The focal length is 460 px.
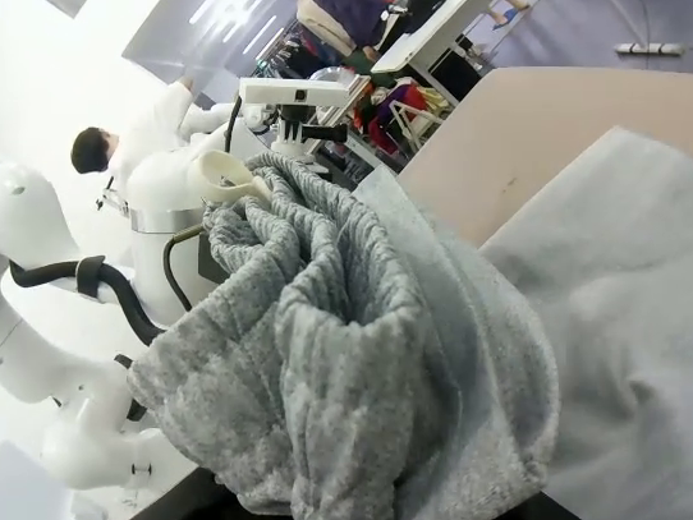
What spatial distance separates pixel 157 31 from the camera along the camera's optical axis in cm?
377.5

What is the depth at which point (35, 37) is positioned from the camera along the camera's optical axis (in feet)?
9.655

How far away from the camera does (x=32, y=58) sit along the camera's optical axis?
298.1cm

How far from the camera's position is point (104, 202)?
2388 mm

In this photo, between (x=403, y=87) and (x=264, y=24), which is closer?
(x=403, y=87)

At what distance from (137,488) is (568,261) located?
2.235 feet

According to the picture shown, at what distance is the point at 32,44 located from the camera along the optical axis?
2.948 metres

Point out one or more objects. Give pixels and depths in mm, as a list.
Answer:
- pants [610, 341]: 233 mm

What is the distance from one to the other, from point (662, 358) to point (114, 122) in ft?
12.741

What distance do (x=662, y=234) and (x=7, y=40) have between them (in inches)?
174.33

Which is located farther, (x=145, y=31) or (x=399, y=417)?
(x=145, y=31)

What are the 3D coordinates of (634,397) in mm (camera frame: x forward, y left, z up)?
(198, -148, -70)

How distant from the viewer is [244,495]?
0.083 metres

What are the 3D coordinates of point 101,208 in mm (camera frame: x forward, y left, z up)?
(2400, 1402, 302)

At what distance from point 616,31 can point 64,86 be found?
3.948 metres

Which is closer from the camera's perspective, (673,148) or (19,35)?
(673,148)

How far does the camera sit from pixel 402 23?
1.795 meters

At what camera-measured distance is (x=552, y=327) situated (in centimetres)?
27.9
